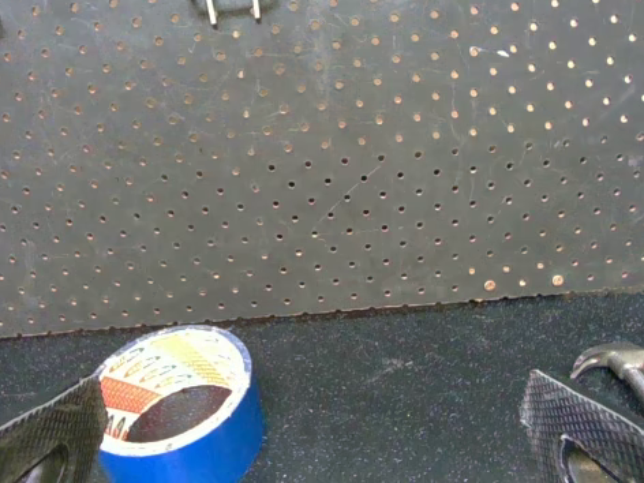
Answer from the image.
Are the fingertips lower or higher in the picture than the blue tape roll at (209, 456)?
In the picture, the fingertips appear higher than the blue tape roll at (209, 456).

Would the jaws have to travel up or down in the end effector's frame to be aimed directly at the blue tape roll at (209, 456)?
It's down in the gripper's frame.

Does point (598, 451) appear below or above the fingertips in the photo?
Point (598, 451) appears below the fingertips in the photo.

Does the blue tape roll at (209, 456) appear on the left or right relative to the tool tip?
Left, as far as I can tell.

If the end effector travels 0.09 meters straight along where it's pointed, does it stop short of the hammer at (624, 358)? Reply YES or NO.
YES

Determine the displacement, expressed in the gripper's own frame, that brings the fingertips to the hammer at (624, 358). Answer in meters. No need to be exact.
It's 0.19 meters to the right, 0.12 meters down and 0.13 meters forward.

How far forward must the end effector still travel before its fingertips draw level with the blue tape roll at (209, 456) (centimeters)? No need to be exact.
Looks like 7 centimeters.

